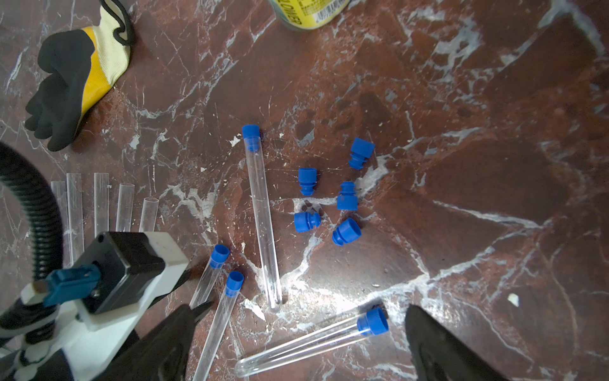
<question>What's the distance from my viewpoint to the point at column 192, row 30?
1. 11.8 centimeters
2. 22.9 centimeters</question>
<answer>2</answer>
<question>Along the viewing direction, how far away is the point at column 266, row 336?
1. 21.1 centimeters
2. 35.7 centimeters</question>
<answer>1</answer>
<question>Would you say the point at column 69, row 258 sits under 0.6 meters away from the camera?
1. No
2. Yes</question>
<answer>2</answer>
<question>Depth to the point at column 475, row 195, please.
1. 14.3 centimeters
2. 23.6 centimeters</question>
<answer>1</answer>
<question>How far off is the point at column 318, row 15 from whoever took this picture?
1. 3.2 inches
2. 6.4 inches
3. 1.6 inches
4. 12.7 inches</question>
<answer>2</answer>
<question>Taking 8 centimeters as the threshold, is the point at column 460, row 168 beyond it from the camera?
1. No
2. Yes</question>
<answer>2</answer>
